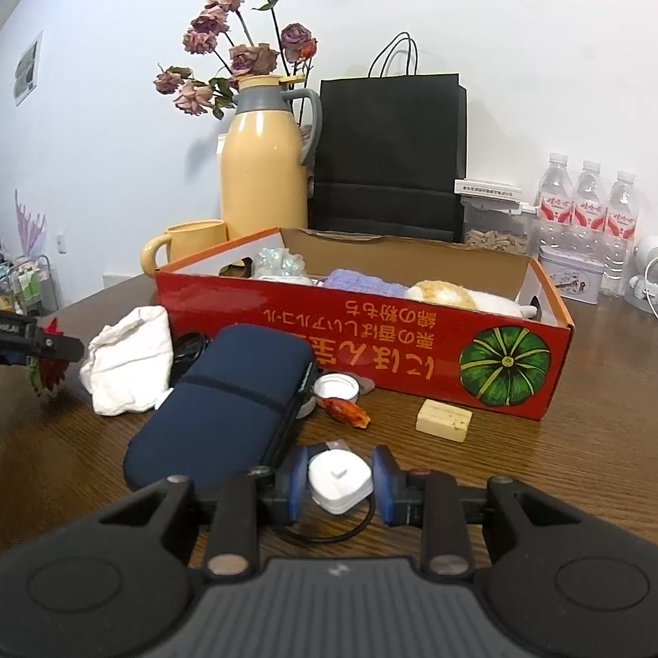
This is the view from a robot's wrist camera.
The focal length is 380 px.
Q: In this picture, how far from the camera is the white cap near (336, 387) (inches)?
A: 9.9 inches
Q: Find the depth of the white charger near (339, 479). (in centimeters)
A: 13.4 centimeters
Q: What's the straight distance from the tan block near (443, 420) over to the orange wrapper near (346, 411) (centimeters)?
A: 5.9 centimeters
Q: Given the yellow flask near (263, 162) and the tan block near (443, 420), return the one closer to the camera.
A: the tan block
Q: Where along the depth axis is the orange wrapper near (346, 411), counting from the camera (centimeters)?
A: 22.8 centimeters
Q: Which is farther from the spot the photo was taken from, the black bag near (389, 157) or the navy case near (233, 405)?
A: the black bag
